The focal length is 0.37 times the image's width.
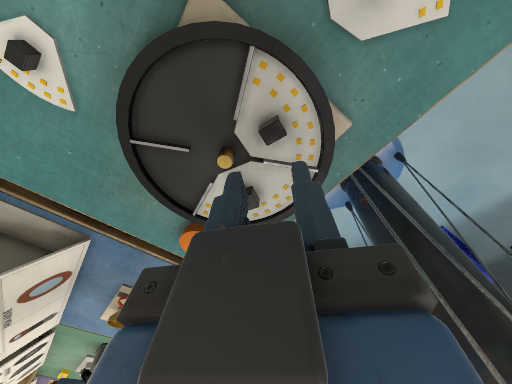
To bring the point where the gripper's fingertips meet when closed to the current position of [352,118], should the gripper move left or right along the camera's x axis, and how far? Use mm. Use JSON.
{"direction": "right", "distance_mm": 85}

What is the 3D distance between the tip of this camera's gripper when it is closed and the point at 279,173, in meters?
0.037

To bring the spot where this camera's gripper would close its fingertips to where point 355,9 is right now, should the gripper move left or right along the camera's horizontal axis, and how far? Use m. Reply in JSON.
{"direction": "right", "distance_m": 0.064}

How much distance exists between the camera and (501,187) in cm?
117.6

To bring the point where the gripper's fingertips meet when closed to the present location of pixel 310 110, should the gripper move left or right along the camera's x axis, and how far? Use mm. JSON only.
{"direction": "right", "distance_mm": 32}

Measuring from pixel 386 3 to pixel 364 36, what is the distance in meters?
0.022

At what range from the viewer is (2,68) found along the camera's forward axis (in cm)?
18.7

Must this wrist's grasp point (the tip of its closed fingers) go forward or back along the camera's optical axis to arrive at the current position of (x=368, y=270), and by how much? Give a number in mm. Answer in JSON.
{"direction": "back", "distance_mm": 96}

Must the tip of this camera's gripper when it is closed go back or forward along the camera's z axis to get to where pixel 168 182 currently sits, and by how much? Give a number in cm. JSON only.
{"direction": "forward", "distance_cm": 5.0}

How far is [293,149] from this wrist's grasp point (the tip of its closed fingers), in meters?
0.041

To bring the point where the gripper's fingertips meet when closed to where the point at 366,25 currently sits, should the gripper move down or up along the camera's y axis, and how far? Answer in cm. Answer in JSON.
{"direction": "up", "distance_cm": 12.0}

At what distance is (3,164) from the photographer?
253 millimetres

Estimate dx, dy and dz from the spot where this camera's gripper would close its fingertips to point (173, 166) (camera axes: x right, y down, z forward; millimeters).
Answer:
(-88, -17, 39)

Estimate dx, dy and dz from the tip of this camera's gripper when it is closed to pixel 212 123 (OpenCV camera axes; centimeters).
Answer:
(-4.6, -4.9, 1.2)

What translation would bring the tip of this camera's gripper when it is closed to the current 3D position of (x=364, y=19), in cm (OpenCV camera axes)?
(7.2, -12.3, -0.2)

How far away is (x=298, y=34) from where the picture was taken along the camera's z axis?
16.5 centimetres

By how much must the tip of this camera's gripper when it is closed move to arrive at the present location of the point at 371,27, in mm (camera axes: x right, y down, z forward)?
(79, -119, 0)

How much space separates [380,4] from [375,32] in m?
0.016

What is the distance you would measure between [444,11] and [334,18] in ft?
0.258

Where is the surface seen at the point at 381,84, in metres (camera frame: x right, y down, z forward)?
(0.111, -0.095, 0.183)
